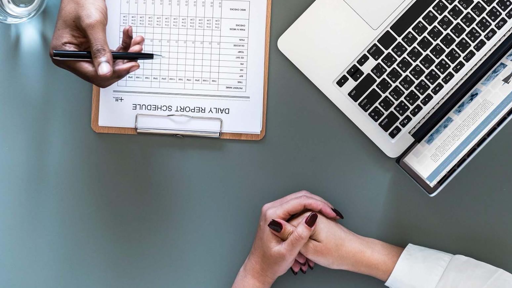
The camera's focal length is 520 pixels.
The overall length of the black ballpoint pen at 113,54 works out to 136 mm.
The black ballpoint pen at 113,54 and the laptop screen at 503,87 sit about 490 mm from each other.
